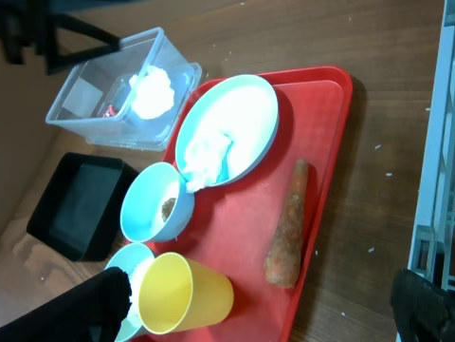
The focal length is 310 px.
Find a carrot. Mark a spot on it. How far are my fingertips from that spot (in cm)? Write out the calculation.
Where the fingertips would meet: at (257, 283), depth ≈ 9.5 cm
Carrot: at (283, 256), depth ≈ 30.4 cm
Ahead = object depth − fingertip depth = 30.4 − 9.5 = 20.9 cm
Right of the fingertips ≈ 2.5 cm
Down from the fingertips ≈ 5.1 cm
Straight-line distance = √(ahead² + right² + down²) = √(20.9² + 2.5² + 5.1²) = 21.7 cm
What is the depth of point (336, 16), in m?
0.45
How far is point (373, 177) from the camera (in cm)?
32.4
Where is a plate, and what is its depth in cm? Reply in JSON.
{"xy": [235, 108], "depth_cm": 48.0}
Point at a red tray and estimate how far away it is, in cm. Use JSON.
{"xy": [227, 236], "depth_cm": 39.2}
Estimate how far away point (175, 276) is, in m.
0.33
